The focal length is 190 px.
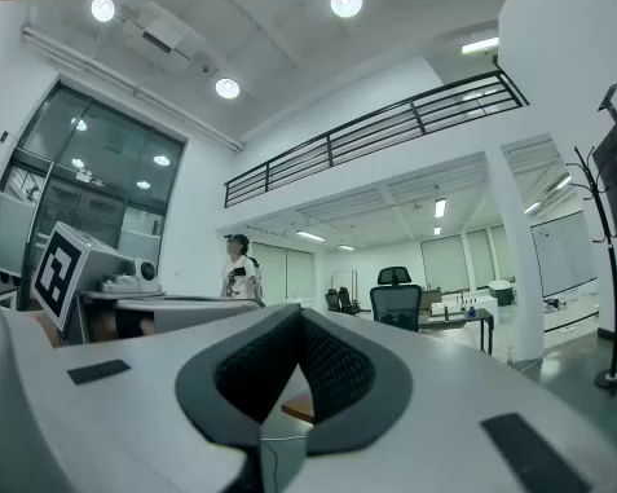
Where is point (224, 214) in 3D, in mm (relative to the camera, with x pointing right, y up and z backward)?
(-1989, 725, -4358)

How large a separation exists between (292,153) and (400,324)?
3363 millimetres

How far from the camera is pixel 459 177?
104.51 inches

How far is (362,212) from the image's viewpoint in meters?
3.983

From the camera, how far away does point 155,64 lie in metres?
2.334

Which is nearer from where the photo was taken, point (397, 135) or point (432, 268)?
point (397, 135)

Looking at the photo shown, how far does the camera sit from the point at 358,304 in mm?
6787

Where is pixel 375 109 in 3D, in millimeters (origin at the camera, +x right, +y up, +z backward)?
(1153, 2254, -2680)

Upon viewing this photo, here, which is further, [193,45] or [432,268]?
[432,268]

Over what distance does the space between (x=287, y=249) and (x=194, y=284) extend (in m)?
3.411

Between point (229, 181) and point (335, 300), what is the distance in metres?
4.477

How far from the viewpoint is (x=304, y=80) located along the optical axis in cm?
333.0

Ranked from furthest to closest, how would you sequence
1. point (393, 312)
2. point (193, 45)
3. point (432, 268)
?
1. point (432, 268)
2. point (193, 45)
3. point (393, 312)

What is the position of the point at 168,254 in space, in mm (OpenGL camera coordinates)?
(-2956, -253, -3678)

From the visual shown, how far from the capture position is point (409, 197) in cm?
337.5

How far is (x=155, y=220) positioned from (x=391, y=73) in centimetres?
565.8

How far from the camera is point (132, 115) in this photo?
291.2cm

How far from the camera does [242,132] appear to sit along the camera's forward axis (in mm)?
4403

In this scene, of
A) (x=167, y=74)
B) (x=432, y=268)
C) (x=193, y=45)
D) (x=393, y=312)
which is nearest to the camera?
(x=393, y=312)

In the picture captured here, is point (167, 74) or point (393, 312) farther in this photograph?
point (167, 74)

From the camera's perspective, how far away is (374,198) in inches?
131.14

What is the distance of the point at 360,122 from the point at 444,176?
164.8 centimetres

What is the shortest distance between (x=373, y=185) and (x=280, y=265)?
15.201ft
